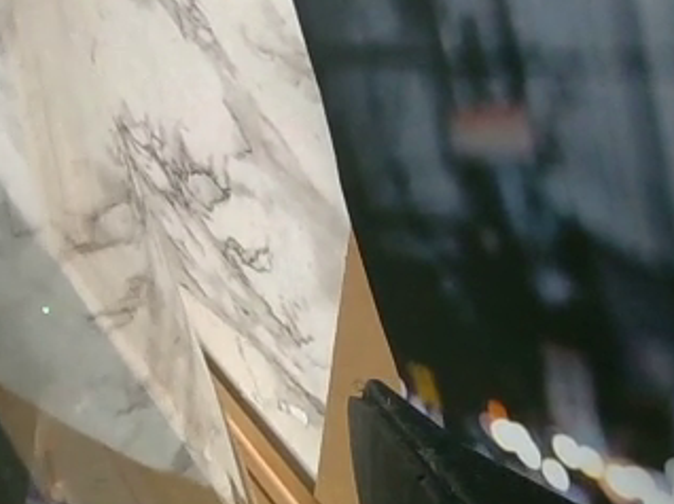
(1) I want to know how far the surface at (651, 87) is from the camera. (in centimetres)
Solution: 13.4
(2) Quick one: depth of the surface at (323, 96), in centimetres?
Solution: 20.3
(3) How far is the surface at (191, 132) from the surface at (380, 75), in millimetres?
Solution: 112
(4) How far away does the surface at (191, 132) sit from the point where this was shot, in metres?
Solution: 0.279
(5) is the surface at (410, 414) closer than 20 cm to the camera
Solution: Yep.
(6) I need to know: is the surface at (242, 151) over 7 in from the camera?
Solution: Yep.
